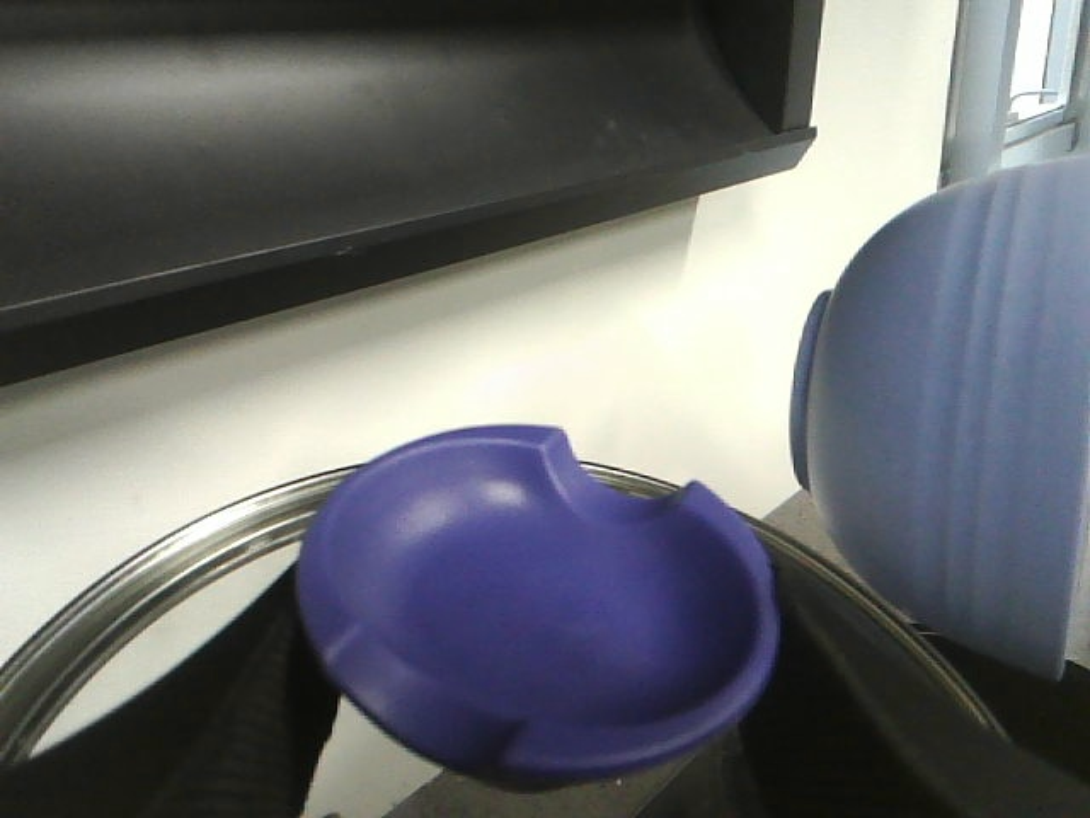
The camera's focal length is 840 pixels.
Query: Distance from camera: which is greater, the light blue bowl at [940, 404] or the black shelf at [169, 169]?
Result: black shelf
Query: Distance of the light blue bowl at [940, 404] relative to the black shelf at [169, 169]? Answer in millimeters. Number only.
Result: 229
